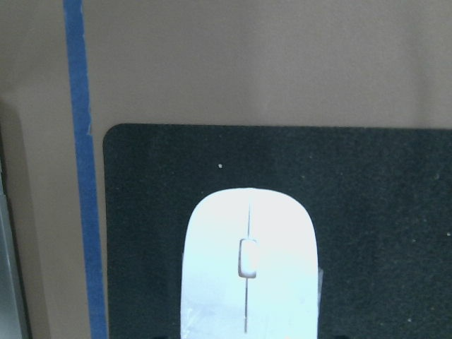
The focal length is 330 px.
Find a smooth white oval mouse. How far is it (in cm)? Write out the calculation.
Pixel: (250, 273)
Edge pixels: (183, 263), (317, 263)
Apparent size = 317 - 183 = 134 px
Physical size ≈ 5.5 cm
Distance from the camera = focal length · physical size / apparent size = 330 · 5.5 / 134 = 13.5 cm
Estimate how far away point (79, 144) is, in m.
0.17
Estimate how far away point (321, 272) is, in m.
0.15
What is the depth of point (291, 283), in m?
0.13
